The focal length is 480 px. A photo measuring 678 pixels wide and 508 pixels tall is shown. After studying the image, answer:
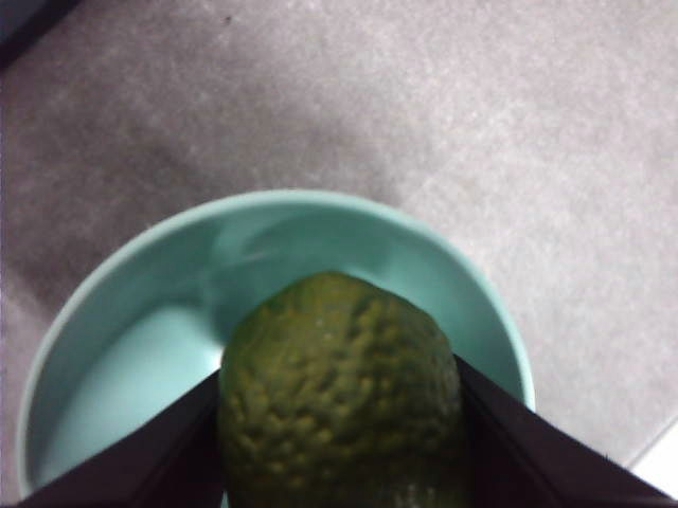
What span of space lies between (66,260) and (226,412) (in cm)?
9.9

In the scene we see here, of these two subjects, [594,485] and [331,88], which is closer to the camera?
[594,485]

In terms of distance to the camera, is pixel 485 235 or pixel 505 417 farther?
pixel 485 235

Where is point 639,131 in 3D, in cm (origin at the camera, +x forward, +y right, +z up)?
(17.6, 10.6, 4.5)

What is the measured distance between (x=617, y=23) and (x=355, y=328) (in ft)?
0.515

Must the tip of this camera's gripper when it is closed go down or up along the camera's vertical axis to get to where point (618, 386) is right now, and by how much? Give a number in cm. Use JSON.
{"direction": "down", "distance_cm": 2.2}

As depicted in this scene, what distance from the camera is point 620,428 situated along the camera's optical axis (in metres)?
0.192

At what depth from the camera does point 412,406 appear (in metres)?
0.080

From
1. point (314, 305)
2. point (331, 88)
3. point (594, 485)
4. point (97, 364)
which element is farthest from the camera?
point (331, 88)

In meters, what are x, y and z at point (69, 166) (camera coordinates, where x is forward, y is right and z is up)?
(0.150, -0.086, 0.027)

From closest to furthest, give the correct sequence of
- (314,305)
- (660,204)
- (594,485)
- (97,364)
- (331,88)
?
(594,485) < (314,305) < (97,364) < (331,88) < (660,204)

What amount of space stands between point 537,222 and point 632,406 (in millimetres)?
86

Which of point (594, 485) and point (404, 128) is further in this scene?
point (404, 128)

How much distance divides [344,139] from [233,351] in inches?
3.57

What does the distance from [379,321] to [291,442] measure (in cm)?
2.5

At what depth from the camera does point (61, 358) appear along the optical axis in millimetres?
134

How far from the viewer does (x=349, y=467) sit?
75mm

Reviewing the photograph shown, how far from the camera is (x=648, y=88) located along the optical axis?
0.570 ft

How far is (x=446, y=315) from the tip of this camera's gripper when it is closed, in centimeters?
4.6

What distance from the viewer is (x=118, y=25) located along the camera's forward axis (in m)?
0.147

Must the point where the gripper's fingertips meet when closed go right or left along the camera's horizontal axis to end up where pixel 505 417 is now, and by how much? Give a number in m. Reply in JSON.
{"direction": "right", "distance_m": 0.028}

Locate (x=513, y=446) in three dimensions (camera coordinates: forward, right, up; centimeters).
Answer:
(8.1, 2.8, -3.2)

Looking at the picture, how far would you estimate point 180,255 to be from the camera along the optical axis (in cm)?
13.6

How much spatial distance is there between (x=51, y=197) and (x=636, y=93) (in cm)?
20.1

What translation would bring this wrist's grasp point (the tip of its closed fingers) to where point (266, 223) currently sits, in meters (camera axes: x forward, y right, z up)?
(0.017, -0.025, 0.039)

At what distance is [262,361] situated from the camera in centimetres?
8.4

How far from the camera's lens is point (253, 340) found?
0.091 m
